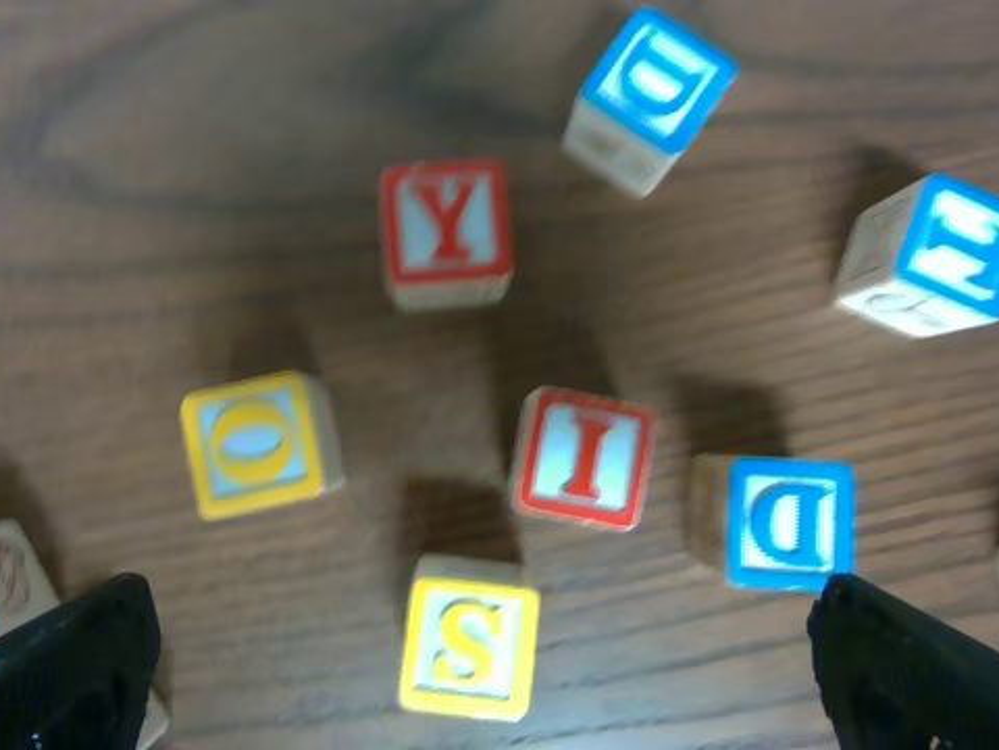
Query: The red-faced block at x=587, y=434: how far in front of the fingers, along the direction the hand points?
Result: 6.8 centimeters
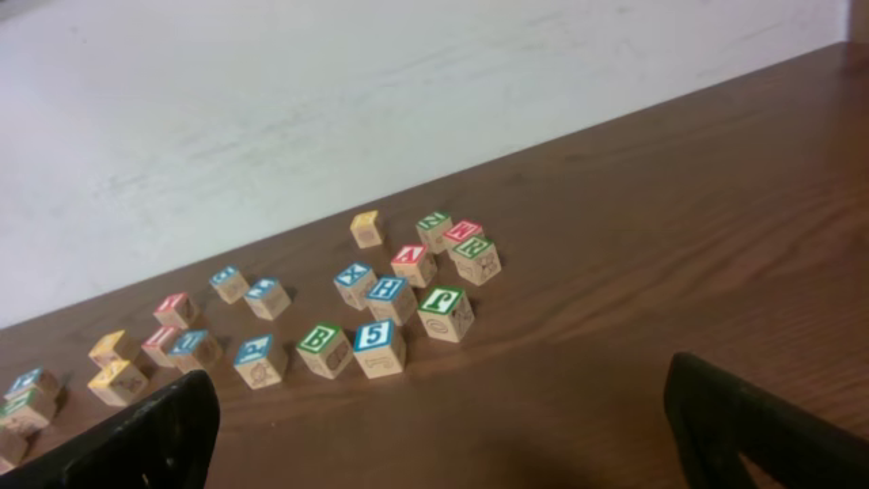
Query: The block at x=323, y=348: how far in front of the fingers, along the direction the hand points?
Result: 20.7 centimeters
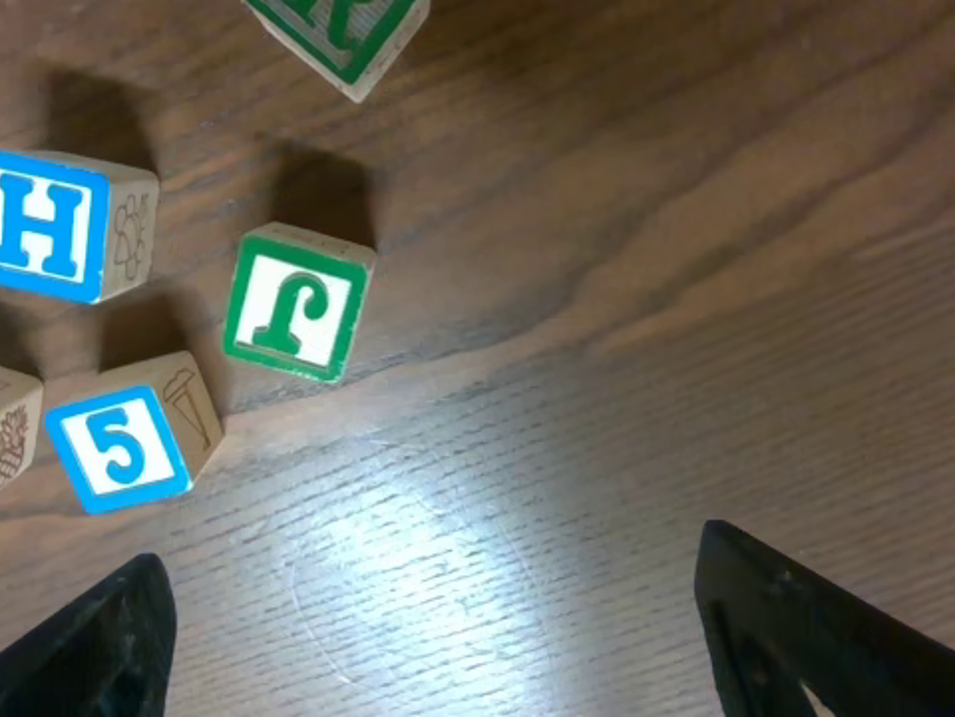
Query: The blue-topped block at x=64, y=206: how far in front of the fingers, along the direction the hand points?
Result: 7.2 centimeters
